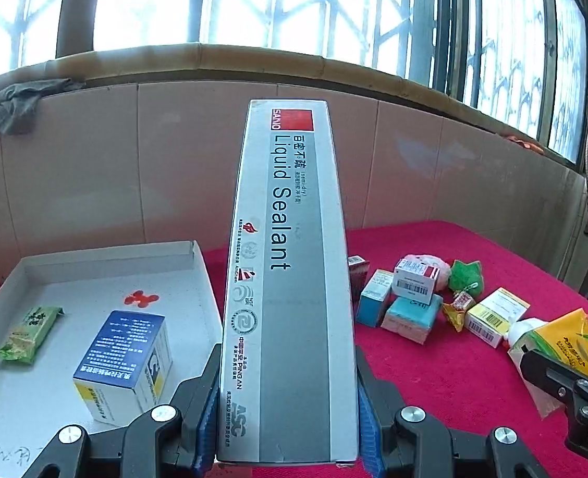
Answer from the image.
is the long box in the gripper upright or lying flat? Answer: upright
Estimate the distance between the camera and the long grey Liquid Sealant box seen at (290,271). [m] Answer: 0.109m
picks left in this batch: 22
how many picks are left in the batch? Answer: 22 picks
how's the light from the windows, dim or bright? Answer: bright, nearly blown out
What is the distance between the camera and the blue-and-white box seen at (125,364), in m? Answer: 0.180m
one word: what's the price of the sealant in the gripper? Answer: Unknown
